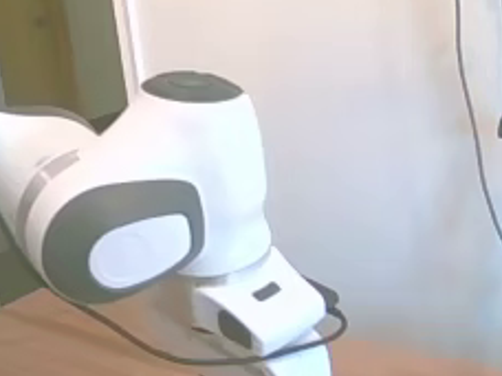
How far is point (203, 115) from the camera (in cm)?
55.8
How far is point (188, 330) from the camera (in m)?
0.693
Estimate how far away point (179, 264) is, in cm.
56.7
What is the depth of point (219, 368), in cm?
67.3
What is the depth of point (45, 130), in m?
0.623
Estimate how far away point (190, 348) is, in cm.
70.0
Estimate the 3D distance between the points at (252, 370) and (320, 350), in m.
0.057
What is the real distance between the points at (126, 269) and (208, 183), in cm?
7.9
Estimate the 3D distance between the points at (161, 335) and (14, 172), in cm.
21.4
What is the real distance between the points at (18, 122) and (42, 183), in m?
0.084
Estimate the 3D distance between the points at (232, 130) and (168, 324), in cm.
21.8
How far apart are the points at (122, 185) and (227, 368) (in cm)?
19.8
